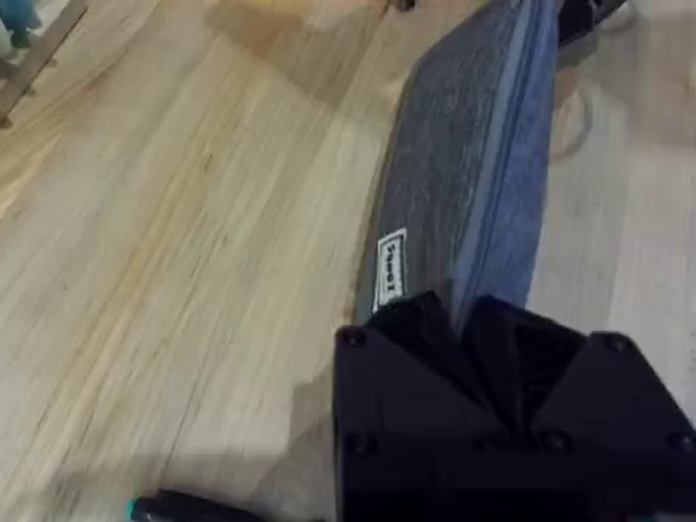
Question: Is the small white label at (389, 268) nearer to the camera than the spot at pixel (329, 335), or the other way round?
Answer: It's the small white label at (389, 268).

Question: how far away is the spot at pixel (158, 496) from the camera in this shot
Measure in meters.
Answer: Somewhere near 0.224 meters.

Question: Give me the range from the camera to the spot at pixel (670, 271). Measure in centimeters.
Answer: Looks like 30.9 centimeters.

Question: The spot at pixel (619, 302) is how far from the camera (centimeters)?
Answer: The camera is 29.7 centimeters from the spot at pixel (619, 302).

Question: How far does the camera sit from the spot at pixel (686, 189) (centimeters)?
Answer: 33.5 centimeters.

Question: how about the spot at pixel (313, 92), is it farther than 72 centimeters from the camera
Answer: no

